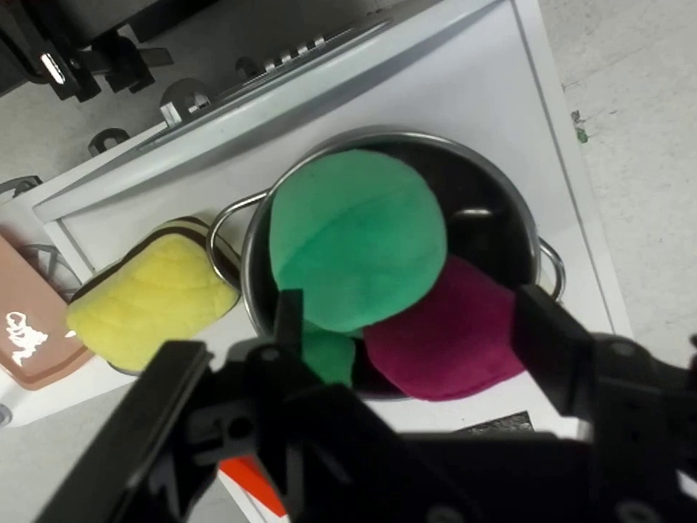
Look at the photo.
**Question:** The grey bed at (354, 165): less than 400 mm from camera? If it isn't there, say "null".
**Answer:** null

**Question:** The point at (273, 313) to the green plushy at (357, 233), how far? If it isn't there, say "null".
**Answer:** Approx. 88 mm

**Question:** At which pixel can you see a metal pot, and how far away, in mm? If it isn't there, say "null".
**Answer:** (488, 204), 225 mm

